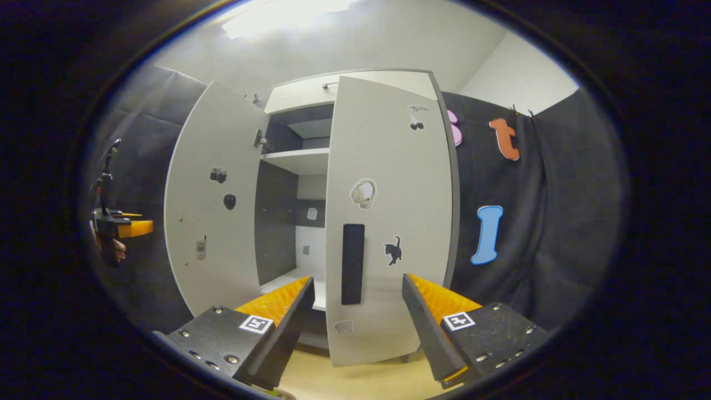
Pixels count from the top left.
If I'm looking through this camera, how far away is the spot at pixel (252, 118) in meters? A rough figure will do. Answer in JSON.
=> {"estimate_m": 0.36}
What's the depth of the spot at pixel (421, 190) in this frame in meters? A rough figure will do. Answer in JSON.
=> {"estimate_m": 0.30}
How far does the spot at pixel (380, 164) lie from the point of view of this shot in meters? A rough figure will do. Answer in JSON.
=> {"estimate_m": 0.27}
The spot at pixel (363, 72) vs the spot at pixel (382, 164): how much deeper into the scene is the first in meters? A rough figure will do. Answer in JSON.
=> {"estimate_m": 0.14}
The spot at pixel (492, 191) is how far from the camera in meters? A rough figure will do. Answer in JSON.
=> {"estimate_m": 0.66}
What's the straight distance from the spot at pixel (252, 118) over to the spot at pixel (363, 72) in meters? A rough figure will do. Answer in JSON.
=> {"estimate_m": 0.37}
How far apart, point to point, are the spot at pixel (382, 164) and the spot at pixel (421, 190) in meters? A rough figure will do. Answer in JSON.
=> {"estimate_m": 0.09}
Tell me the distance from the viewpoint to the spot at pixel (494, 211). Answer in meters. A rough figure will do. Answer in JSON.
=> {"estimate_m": 0.66}
